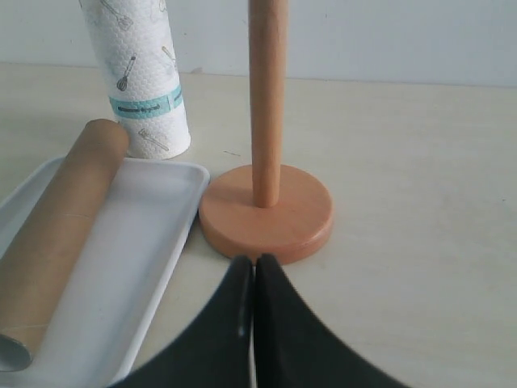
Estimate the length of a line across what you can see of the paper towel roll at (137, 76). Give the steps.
Real span ≈ 7.3 cm
Edge pixels: (107, 82), (177, 69)
Span in pixels = √((177 - 107)² + (82 - 69)²) = 71 px
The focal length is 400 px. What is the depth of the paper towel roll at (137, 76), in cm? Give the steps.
Distance from the camera = focal length · real span / span in pixels = 400 · 7.3 / 71 = 41.1 cm
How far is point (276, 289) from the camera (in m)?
0.094
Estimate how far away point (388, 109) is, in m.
0.568
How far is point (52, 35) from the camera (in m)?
0.699
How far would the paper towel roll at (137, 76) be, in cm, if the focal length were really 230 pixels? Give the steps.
Distance from the camera = focal length · real span / span in pixels = 230 · 7.3 / 71 = 23.6 cm
